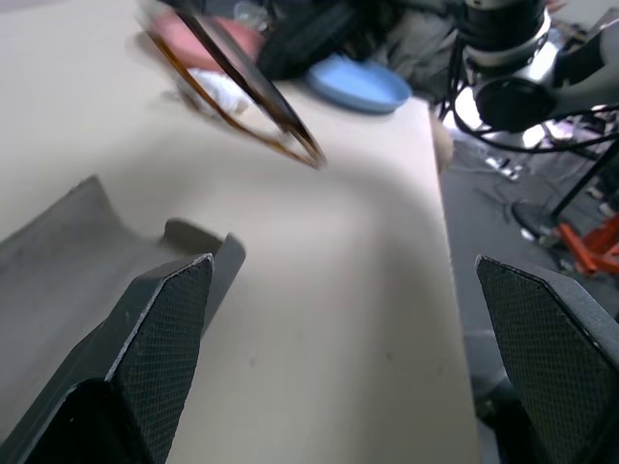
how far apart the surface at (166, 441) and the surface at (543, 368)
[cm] About 7.3 centimeters apart.
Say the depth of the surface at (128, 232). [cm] Somewhere near 27.0 centimeters.
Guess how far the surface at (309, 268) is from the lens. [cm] 29.6 centimeters or so.
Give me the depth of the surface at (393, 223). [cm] Its depth is about 37.1 centimeters.
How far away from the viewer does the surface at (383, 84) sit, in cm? The depth is 66.7 centimeters.
